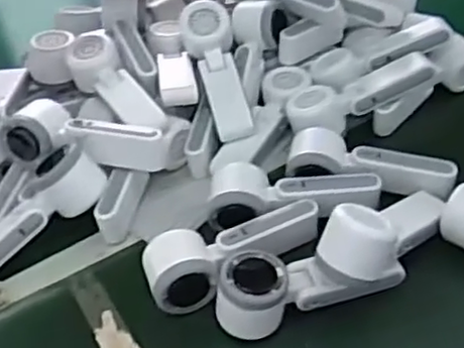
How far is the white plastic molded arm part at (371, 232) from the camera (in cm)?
61.3
